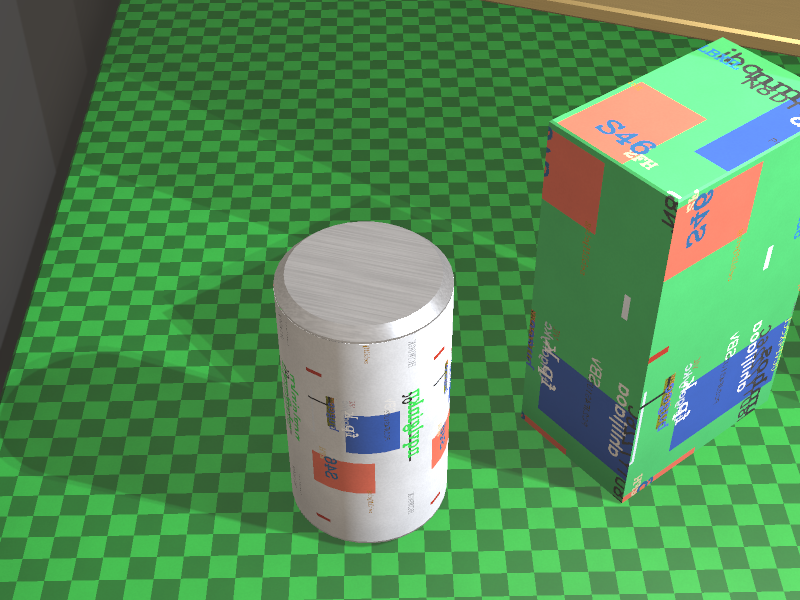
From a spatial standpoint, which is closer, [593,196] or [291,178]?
[593,196]

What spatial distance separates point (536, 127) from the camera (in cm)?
73.2

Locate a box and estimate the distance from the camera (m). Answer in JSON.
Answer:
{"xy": [664, 263], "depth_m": 0.435}

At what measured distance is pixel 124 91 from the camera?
762 millimetres

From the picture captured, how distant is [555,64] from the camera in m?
0.785

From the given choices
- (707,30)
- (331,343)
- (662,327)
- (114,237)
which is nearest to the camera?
(331,343)

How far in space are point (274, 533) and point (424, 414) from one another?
9.4cm

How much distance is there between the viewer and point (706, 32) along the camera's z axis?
80.0 cm

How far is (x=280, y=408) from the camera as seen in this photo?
1.854 ft

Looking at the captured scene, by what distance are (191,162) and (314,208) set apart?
0.084 metres

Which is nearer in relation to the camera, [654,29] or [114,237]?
[114,237]

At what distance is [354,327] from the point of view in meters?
0.428

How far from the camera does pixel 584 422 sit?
0.520 meters

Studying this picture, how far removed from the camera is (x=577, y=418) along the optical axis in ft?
1.714

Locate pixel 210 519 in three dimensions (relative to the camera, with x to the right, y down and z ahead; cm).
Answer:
(-7.9, 9.2, 51.8)

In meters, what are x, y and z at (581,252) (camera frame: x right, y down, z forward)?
(0.069, -0.018, 0.471)

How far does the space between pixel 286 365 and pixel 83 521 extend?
0.417 ft

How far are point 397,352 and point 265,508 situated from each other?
4.94 inches
